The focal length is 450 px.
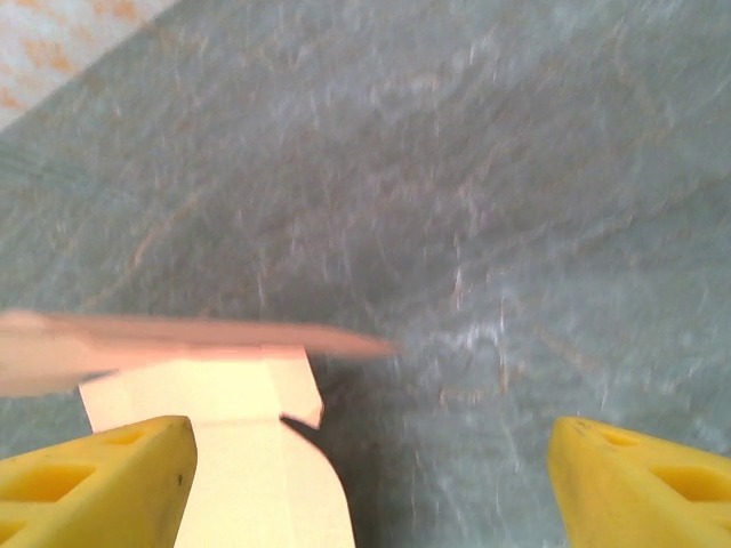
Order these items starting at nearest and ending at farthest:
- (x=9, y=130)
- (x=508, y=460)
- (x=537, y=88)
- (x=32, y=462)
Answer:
(x=32, y=462)
(x=508, y=460)
(x=537, y=88)
(x=9, y=130)

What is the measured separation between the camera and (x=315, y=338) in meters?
0.261

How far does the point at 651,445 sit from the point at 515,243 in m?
0.143

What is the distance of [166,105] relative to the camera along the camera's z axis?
42.1 cm

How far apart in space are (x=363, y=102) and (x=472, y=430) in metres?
0.204

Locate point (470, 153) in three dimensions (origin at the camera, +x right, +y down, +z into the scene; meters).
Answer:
(0.052, -0.061, 0.234)

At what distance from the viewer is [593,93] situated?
20.6cm

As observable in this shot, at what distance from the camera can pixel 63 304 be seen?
0.443 metres

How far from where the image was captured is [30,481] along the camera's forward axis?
2.71 inches

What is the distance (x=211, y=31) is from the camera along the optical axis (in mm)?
405

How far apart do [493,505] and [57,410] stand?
0.399 metres

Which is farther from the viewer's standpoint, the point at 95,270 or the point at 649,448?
the point at 95,270

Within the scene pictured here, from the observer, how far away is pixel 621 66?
202 mm

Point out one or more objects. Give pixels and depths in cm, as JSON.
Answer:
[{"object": "paper box", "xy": [229, 445], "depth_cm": 22.9}]

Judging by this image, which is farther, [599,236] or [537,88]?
[537,88]

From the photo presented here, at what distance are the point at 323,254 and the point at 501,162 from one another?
11.5cm

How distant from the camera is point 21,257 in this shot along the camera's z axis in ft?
1.729

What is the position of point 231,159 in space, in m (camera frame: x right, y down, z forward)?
(-0.108, -0.086, 0.345)
